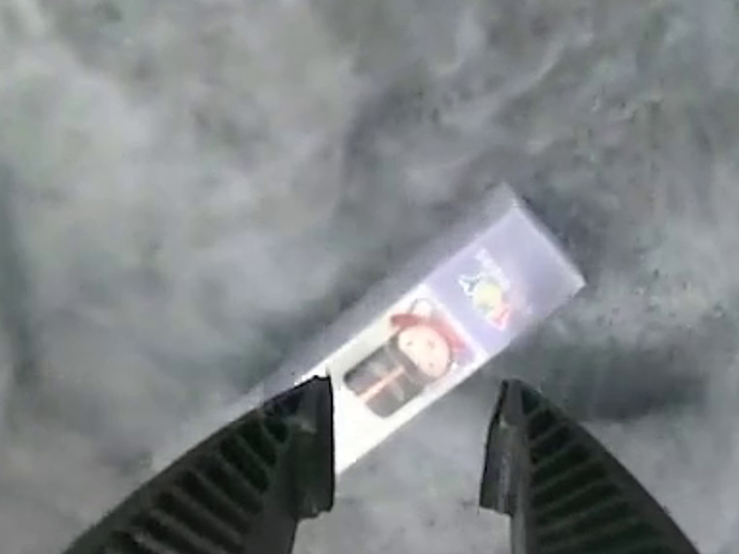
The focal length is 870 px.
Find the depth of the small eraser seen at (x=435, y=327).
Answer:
13 cm
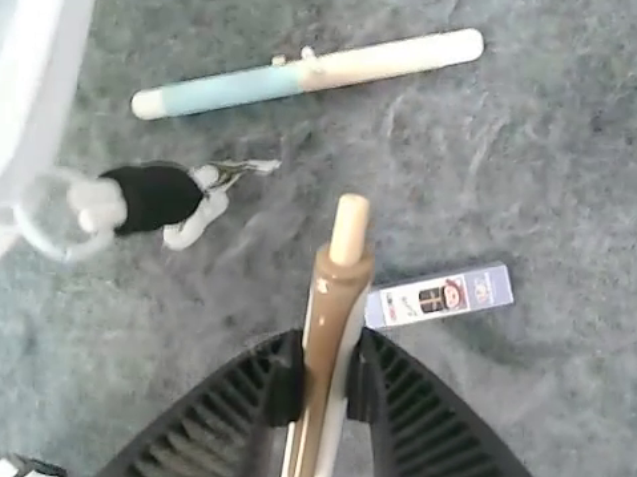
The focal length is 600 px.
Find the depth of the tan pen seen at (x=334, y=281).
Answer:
11 cm
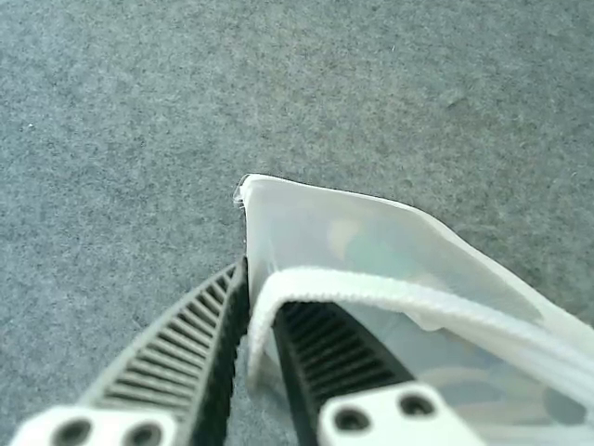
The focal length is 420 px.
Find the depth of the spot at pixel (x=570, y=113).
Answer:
29 cm
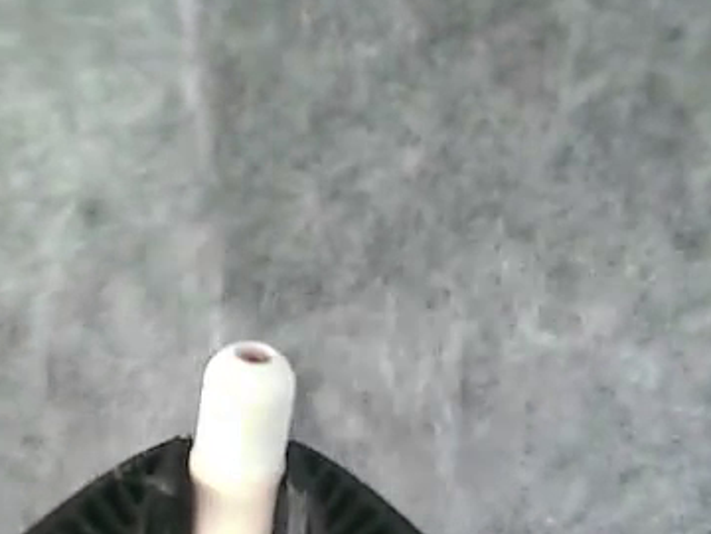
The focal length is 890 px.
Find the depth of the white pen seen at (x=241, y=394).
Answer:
12 cm
